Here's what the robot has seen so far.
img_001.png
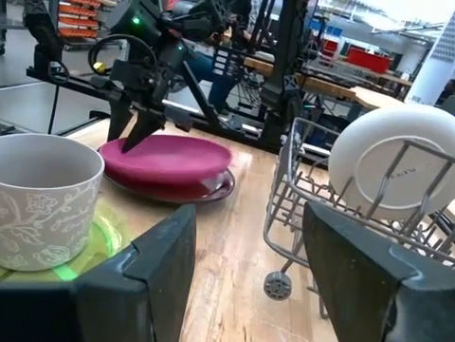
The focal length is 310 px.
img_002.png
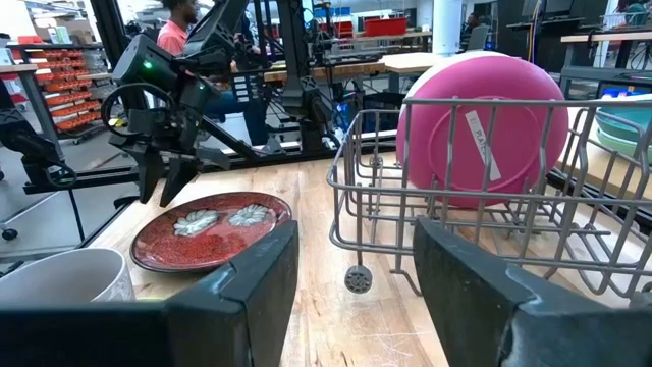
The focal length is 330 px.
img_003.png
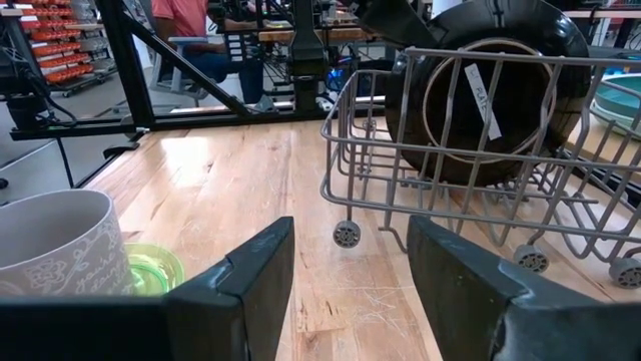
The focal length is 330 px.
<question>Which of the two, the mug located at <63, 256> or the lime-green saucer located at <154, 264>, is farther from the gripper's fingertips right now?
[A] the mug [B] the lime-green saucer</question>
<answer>[B]</answer>
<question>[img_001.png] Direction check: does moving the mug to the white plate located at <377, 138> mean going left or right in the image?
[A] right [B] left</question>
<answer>[A]</answer>
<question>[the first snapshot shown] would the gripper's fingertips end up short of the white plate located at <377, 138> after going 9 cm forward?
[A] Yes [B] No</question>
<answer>[A]</answer>
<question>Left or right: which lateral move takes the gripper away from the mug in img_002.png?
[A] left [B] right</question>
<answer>[B]</answer>
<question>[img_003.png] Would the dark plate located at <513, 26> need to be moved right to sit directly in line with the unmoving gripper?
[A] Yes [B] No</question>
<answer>[B]</answer>
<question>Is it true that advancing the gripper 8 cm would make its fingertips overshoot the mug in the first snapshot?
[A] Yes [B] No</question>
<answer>[B]</answer>
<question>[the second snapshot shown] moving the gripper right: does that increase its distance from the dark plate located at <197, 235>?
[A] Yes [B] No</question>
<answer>[A]</answer>
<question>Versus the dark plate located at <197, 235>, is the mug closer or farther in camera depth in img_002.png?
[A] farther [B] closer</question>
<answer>[B]</answer>
